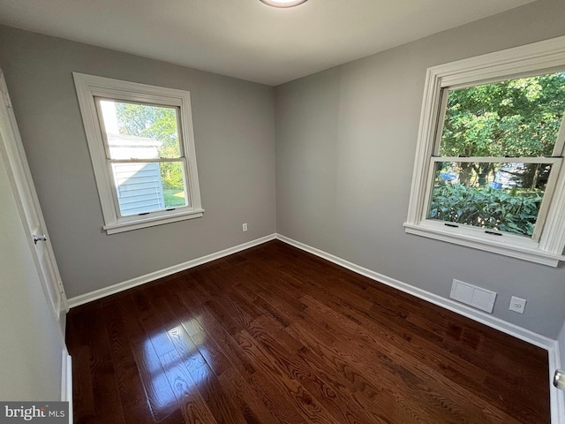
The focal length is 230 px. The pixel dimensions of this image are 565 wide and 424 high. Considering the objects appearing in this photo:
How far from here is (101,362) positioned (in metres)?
1.58

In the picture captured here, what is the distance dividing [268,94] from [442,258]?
2896 mm

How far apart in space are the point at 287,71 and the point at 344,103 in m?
0.78

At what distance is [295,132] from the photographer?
311cm

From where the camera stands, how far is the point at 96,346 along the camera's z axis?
1.71m

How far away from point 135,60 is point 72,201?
1.44m

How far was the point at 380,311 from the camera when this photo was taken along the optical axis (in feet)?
6.84

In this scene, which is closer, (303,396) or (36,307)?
(36,307)

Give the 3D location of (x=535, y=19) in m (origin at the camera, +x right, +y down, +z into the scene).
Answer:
(1.60, -1.22, 1.45)

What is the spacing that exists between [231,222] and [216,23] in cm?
219

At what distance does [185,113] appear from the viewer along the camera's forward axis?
2525mm

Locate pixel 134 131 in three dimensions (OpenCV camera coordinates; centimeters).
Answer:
(-149, -81, 230)

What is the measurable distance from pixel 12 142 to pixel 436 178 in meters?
3.34

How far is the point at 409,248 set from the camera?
2270 millimetres

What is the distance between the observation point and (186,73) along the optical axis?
8.13ft

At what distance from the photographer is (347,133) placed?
2.54 metres

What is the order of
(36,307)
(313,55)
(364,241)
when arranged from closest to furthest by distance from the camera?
(36,307) → (313,55) → (364,241)

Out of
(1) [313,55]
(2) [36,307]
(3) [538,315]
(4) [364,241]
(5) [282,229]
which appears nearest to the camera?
(2) [36,307]

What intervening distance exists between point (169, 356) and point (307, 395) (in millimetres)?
1008

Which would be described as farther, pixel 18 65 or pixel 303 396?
pixel 18 65

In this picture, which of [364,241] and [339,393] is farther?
[364,241]

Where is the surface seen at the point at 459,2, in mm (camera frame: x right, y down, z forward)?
(1116, -1321, 1437)

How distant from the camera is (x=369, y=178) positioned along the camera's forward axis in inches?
96.2
